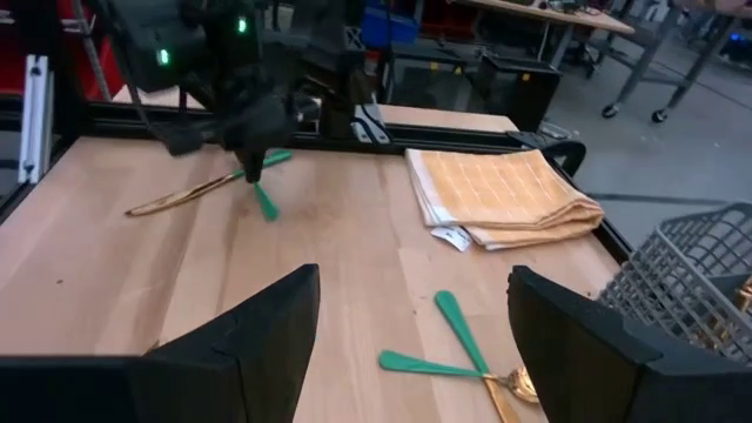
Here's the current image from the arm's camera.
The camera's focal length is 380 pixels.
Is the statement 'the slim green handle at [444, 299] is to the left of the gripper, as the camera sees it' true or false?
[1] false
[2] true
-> [1] false
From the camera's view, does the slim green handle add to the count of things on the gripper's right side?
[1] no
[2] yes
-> [2] yes
